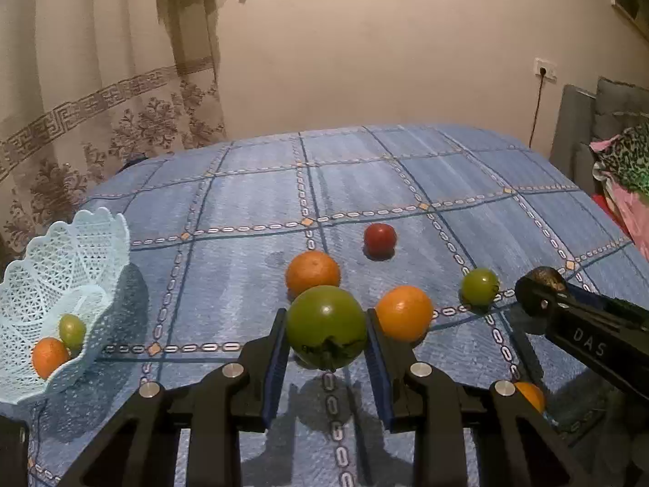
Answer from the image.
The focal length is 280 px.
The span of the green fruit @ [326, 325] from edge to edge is 3 cm.
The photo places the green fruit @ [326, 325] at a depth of 10 cm.
